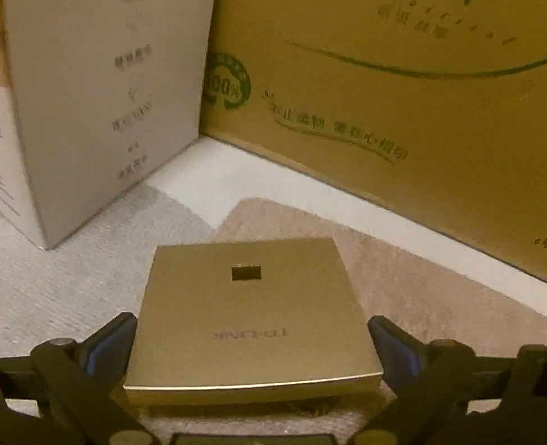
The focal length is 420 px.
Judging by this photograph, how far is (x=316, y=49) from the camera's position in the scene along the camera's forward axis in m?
0.22

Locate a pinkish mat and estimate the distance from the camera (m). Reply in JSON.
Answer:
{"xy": [490, 313], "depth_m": 0.222}

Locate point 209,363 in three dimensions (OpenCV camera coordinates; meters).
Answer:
(-0.021, 0.047, 0.134)

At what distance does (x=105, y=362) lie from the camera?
0.11m

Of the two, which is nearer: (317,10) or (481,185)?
(317,10)

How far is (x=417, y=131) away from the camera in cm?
22.6

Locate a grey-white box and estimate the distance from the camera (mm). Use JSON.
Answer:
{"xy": [86, 49], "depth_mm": 152}

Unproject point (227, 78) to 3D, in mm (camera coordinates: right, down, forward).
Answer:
(-29, -91, 254)

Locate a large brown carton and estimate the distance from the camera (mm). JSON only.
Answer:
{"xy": [462, 32], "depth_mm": 180}

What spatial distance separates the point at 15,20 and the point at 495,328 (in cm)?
27.5

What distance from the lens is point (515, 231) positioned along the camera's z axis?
236mm

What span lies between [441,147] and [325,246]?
0.10 meters

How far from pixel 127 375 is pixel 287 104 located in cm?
18.2

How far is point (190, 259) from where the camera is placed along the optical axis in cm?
18.2

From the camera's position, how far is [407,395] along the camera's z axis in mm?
75

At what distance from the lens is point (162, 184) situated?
0.802 feet

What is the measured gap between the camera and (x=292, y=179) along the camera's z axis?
0.27m

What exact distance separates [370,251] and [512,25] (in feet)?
0.49

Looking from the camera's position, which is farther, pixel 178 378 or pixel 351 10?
pixel 351 10

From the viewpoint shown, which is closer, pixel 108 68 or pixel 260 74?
pixel 108 68
